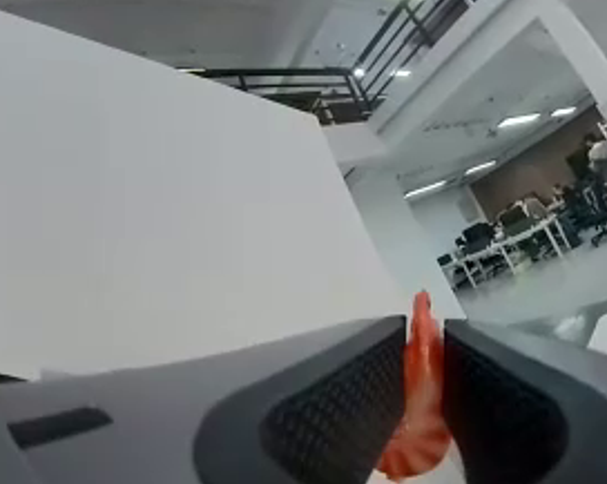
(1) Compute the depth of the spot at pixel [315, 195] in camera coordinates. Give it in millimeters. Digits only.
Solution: 1537
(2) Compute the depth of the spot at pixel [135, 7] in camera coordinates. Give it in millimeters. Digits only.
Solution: 4585
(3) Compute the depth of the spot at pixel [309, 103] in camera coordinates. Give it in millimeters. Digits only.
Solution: 4090
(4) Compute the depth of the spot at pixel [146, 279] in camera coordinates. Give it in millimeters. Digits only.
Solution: 1112
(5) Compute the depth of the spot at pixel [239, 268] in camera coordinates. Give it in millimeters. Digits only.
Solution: 1259
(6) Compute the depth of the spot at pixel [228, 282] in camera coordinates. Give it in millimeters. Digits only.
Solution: 1222
